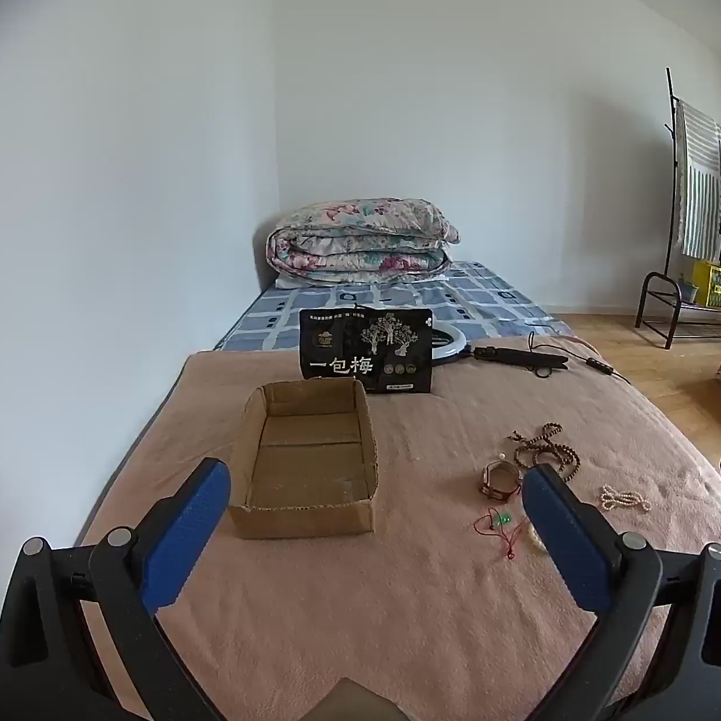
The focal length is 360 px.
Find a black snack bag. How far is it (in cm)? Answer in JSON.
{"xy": [366, 358], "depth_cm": 62.6}
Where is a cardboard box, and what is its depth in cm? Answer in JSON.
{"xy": [308, 459], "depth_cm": 47.8}
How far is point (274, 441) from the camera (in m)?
0.515
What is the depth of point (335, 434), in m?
0.530
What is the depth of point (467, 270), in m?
1.597
